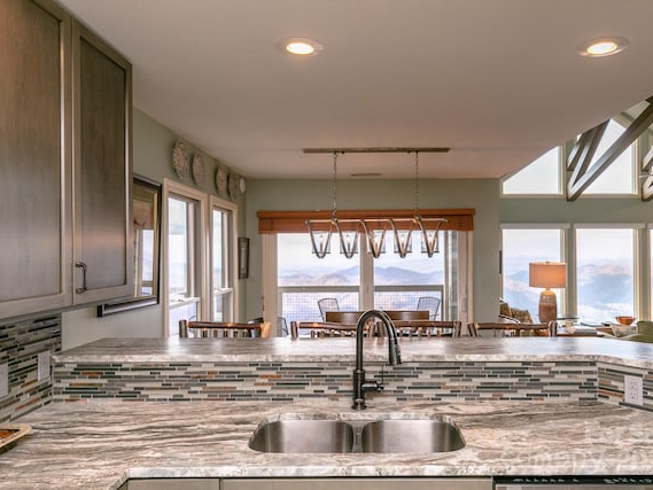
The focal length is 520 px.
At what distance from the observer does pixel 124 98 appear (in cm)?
219

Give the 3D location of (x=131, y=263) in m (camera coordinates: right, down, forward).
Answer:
(-0.82, 0.08, 2.21)

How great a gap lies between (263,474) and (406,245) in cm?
258

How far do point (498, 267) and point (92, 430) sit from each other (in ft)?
17.4

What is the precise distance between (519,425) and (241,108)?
223cm

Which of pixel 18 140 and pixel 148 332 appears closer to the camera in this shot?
pixel 18 140

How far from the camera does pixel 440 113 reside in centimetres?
315

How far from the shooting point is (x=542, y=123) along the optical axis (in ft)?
11.2

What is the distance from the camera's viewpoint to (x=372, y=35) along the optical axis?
1.99m

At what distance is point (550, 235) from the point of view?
28.5 ft

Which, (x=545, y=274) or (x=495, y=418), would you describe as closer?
(x=495, y=418)

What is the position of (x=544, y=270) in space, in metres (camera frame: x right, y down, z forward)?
(2.84, 0.33, 6.73)

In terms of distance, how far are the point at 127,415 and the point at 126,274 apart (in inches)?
22.7

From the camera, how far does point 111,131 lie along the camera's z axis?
204 centimetres

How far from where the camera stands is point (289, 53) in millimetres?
2183

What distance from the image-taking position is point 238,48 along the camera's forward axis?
7.02 ft

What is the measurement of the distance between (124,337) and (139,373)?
2.27 ft

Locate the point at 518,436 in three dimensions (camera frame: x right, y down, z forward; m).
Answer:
(0.60, 0.60, 1.61)

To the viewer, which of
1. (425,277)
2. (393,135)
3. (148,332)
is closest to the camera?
(148,332)

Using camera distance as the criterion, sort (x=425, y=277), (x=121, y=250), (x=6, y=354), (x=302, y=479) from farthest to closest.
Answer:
1. (x=425, y=277)
2. (x=121, y=250)
3. (x=6, y=354)
4. (x=302, y=479)

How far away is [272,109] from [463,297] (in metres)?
3.93

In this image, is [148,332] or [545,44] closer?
[545,44]

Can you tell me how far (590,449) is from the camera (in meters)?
1.49
